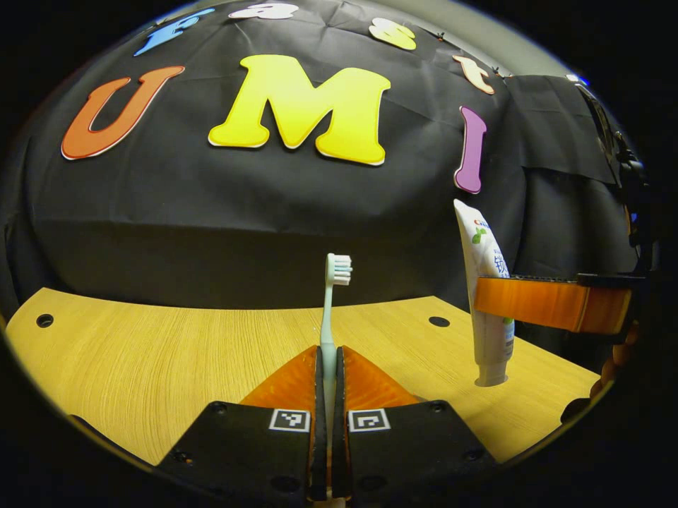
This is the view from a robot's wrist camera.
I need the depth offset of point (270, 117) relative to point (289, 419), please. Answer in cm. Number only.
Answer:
31.0
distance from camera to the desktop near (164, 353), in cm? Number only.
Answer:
23.9
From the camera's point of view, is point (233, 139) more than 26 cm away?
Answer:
yes
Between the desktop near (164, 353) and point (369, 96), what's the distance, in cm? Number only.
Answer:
72.0
